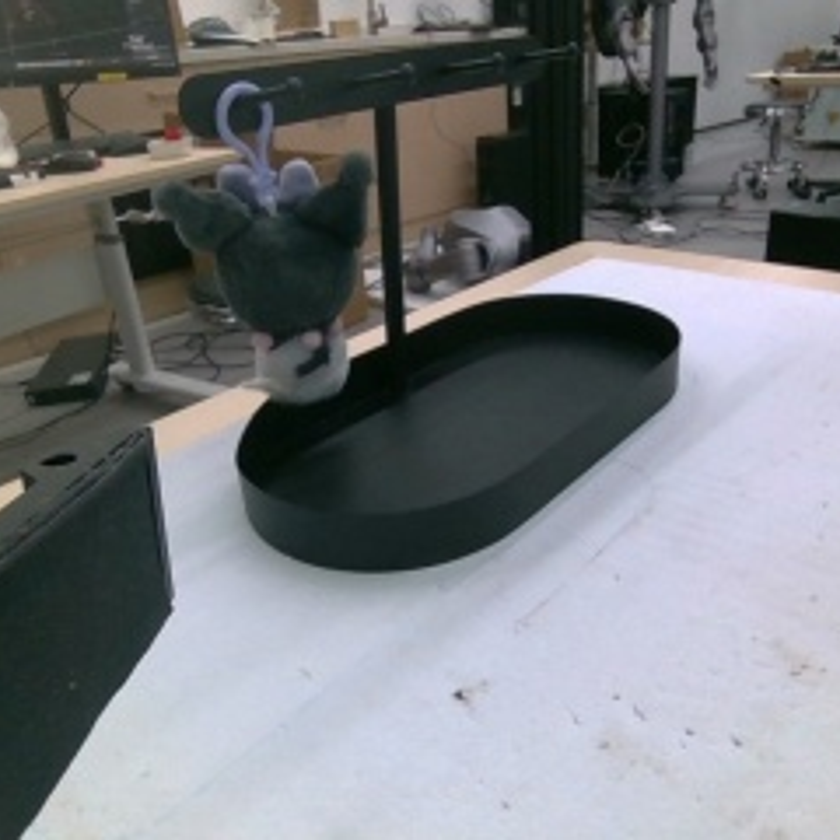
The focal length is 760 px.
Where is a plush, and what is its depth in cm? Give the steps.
Location: (278, 225)
Endpoints: (261, 170), (281, 400)
Size in pixels = √((281 − 261)² + (400 − 170)²) = 231 px
Actual size ≈ 10.4 cm
Depth = focal length × actual size / size in pixels = 760 × 10.4 / 231 = 34.2 cm
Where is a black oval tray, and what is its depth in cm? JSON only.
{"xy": [404, 470], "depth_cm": 39.2}
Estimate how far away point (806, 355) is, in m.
0.492
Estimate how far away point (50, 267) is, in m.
1.797
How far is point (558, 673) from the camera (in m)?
0.264
